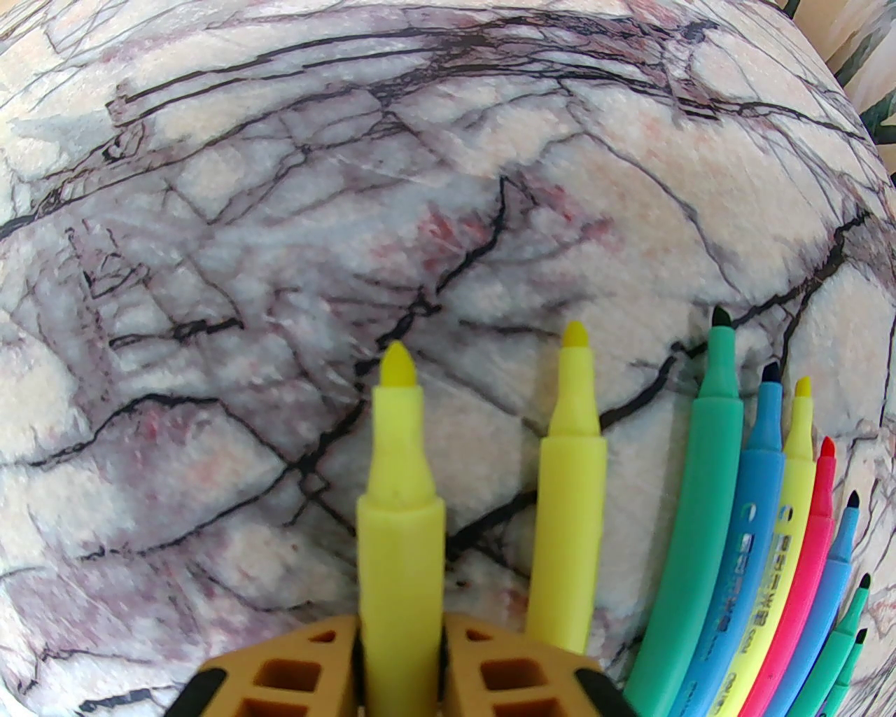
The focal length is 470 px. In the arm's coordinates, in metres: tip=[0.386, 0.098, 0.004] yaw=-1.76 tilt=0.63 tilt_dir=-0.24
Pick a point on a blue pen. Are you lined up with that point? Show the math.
Blue pen: at (760, 471)
Where the gripper would land, going straight down: (414, 596)
Gap right in the picture ≈ 0.090 m
Gap up in the picture ≈ 0.020 m
Picture right, in the arm's axes = (cos(yaw), sin(yaw)) = (cos(-1.76), sin(-1.76)) = (-0.188, -0.982)
Picture up, in the arm's axes = (-sin(yaw), cos(yaw)) = (0.982, -0.188)
Move = gap right × picture right + gap up × picture up = 0.090 × (-0.188, -0.982) + 0.020 × (0.982, -0.188) = (0.003, -0.092) m
New position = tip + move = (0.386, 0.098) + (0.003, -0.092) = (0.389, 0.006) m
Length of the move = √(0.003² + (-0.092)²) = 0.092 m
Lined up (within 0.02 m)? 0.092 ≥ 0.02, so no
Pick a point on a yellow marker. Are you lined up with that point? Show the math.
Yellow marker: at (400, 509)
Where the gripper would land, going straight down: (414, 596)
Gap right in the picture ≈ -0.003 m
Gap up in the picture ≈ 0.023 m
Picture right, in the arm's axes = (cos(yaw), sin(yaw)) = (cos(-1.76), sin(-1.76)) = (-0.188, -0.982)
Picture up, in the arm's axes = (-sin(yaw), cos(yaw)) = (0.982, -0.188)
Move = gap right × picture right + gap up × picture up = -0.003 × (-0.188, -0.982) + 0.023 × (0.982, -0.188) = (0.023, -0.001) m
New position = tip + move = (0.386, 0.098) + (0.023, -0.001) = (0.409, 0.097) m
Length of the move = √(0.023² + (-0.001)²) = 0.023 m
Lined up (within 0.02 m)? 0.023 ≥ 0.02, so no
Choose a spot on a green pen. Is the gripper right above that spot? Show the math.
Green pen: at (717, 414)
Where the gripper would land, going straight down: (414, 596)
Gap right in the picture ≈ 0.072 m
Gap up in the picture ≈ 0.036 m
Picture right, in the arm's axes = (cos(yaw), sin(yaw)) = (cos(-1.76), sin(-1.76)) = (-0.188, -0.982)
Picture up, in the arm's axes = (-sin(yaw), cos(yaw)) = (0.982, -0.188)
Move = gap right × picture right + gap up × picture up = 0.072 × (-0.188, -0.982) + 0.036 × (0.982, -0.188) = (0.022, -0.077) m
New position = tip + move = (0.386, 0.098) + (0.022, -0.077) = (0.408, 0.021) m
Length of the move = √(0.022² + (-0.077)²) = 0.080 m
Lined up (within 0.02 m)? 0.080 ≥ 0.02, so no
